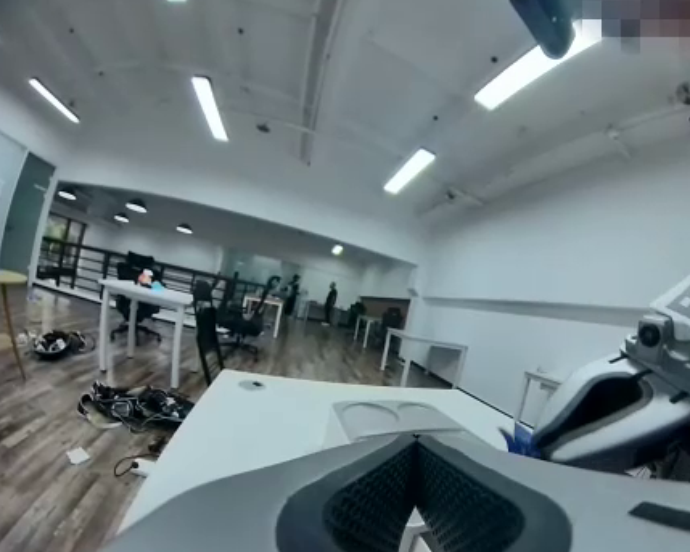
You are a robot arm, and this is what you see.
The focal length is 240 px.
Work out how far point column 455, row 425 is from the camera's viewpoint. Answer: That's 30.3 centimeters.
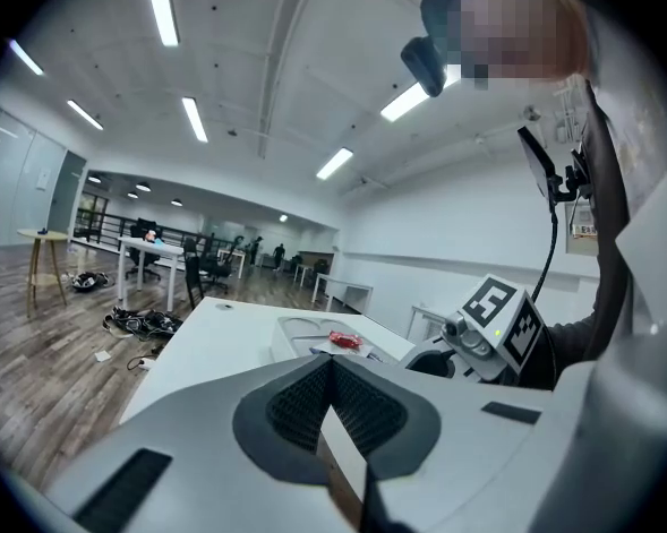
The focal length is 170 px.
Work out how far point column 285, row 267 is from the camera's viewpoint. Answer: That's 550.2 centimeters.
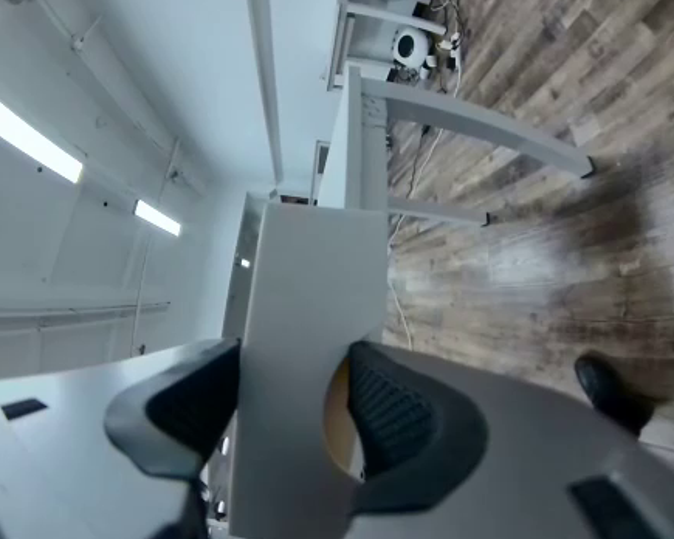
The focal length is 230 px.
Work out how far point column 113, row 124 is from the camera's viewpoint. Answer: That's 167.3 centimeters.
